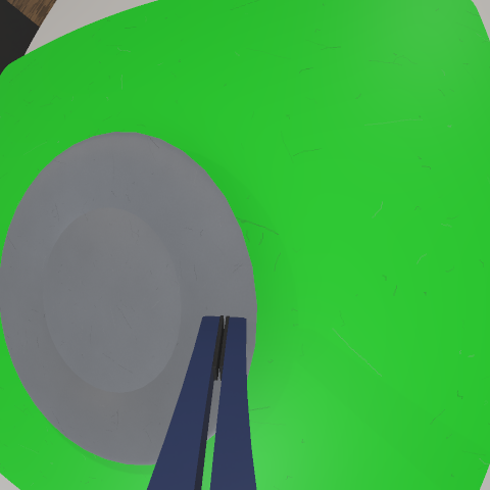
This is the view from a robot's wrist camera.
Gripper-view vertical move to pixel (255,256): up
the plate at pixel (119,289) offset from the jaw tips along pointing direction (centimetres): 3.4
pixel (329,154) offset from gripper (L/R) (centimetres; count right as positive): 4.6
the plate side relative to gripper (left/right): left
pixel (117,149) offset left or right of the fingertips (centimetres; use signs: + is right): -6.1
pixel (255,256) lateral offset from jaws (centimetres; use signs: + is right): 1.1
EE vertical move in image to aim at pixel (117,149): up
